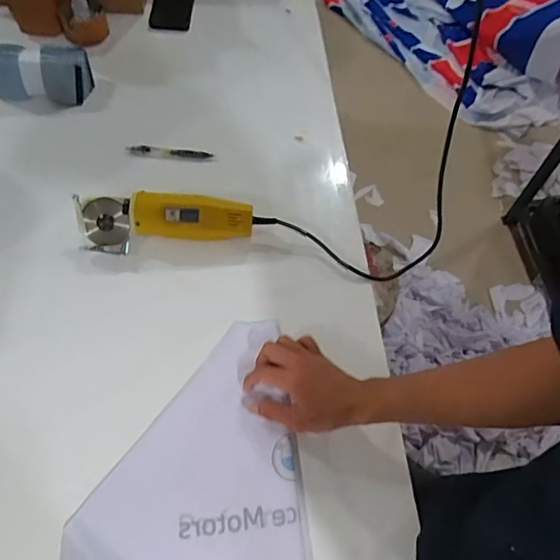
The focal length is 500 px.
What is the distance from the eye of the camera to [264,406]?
0.56 meters

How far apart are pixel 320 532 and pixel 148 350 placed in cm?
31.0

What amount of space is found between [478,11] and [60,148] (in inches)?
83.05

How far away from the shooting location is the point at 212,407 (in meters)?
0.60

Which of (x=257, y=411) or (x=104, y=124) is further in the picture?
(x=104, y=124)

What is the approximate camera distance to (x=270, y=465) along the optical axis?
0.56 metres

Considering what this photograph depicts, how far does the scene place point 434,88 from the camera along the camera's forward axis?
2.04 m

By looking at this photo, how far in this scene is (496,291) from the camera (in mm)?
1574

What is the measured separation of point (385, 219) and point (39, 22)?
47.36 inches

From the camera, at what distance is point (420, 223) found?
1760mm

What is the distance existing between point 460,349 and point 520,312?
10.38 inches

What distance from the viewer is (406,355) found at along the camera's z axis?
4.545 feet

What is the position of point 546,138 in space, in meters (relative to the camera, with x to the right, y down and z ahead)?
(1.028, -0.542, 1.945)

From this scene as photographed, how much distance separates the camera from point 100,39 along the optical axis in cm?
95.3

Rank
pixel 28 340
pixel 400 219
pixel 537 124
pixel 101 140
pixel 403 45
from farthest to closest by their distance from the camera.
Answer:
pixel 403 45, pixel 537 124, pixel 400 219, pixel 101 140, pixel 28 340

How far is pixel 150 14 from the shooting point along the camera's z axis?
975mm

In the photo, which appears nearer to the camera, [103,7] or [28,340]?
[28,340]

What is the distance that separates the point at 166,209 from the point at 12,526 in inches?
16.33

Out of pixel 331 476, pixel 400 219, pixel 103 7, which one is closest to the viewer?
pixel 331 476

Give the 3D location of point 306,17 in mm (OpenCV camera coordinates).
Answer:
(52, -507, 990)

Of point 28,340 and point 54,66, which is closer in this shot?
point 28,340

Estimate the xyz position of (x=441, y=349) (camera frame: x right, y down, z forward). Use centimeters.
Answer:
(46.3, 20.0, 141.7)

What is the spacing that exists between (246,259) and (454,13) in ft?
7.16
